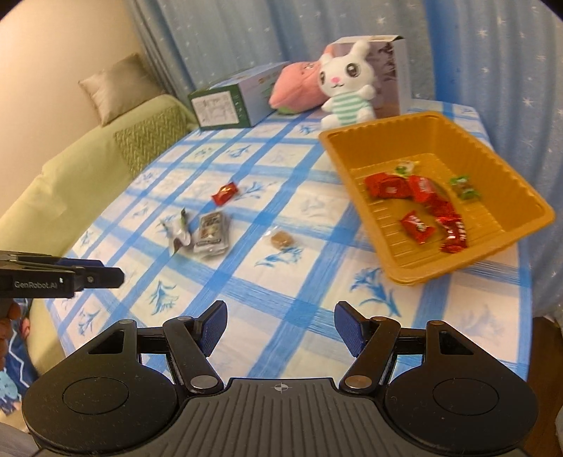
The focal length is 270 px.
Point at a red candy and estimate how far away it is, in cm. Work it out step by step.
Pixel: (225, 193)
Edge pixels: (214, 202), (236, 185)
Size in the image = sqrt((236 - 214)^2 + (202 - 185)^2) = 28 px
Real size ≈ 4.7 cm
Depth = focal length * real size / size in the image = 270 * 4.7 / 28 = 45.3 cm
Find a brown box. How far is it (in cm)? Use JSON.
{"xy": [387, 81], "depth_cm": 43.2}
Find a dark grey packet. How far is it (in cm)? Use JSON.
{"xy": [212, 232], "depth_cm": 35.1}
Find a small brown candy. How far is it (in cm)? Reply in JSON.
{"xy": [282, 240], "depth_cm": 32.4}
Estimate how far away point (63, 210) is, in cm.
107.3
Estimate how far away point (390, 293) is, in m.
0.246
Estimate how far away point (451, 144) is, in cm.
31.6
